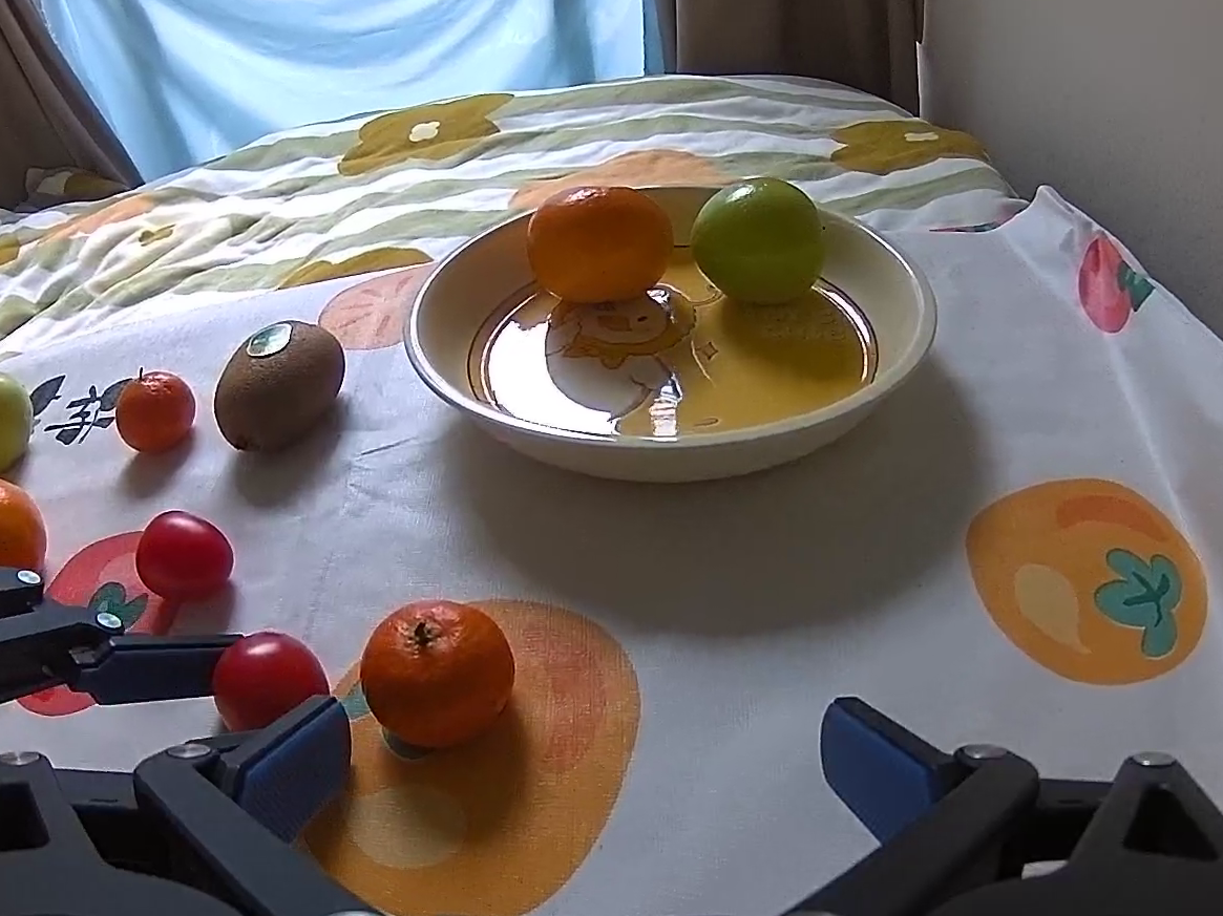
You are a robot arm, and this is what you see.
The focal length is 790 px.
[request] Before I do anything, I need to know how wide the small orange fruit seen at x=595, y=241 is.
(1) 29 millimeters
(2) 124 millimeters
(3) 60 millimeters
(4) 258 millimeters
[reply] 3
